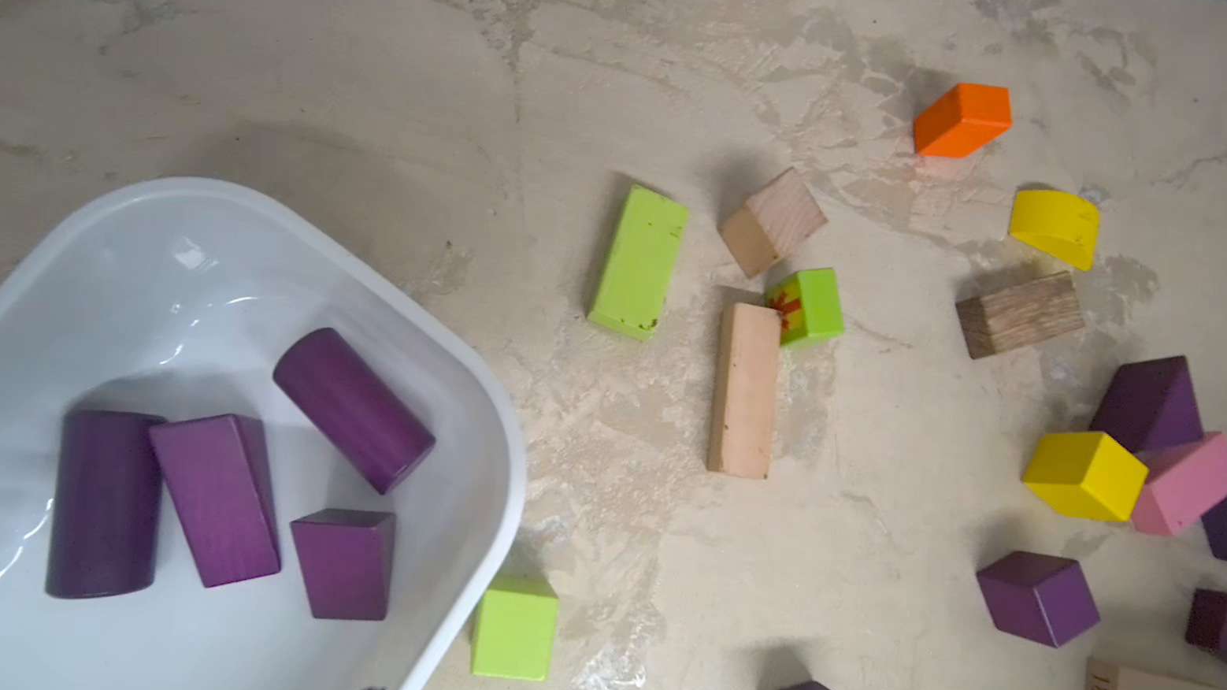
How far into the scene is the cylinder located at (352, 408), counting from the camera? I need it in inches.
Answer: about 7.6 inches
how long the bar located at (216, 500) is? I need it in inches.
Answer: about 2.4 inches
The cylinder located at (352, 408): how long? I need it in inches.
Answer: about 2.4 inches
